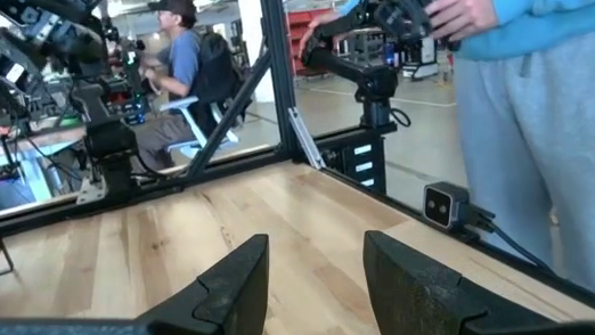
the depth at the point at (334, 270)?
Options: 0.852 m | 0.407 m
0.407 m

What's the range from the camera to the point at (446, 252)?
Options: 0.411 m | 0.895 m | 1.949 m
0.411 m

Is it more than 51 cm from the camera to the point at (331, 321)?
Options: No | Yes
No

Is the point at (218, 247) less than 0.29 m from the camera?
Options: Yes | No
No

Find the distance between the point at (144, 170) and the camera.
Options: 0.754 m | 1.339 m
0.754 m

